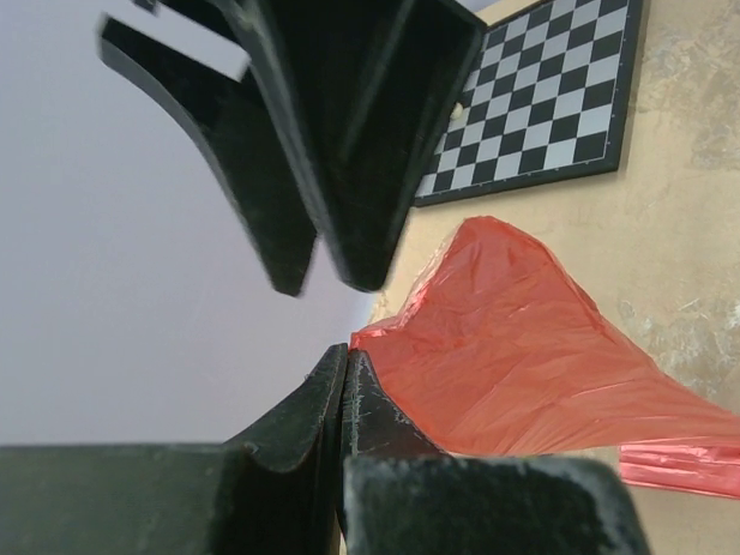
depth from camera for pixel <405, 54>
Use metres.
0.130 m
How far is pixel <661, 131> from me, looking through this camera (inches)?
19.3 in
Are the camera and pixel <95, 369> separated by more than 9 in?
yes
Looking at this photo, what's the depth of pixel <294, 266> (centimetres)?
19.4 cm
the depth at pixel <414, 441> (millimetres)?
80 mm
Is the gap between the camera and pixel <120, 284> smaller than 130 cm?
yes
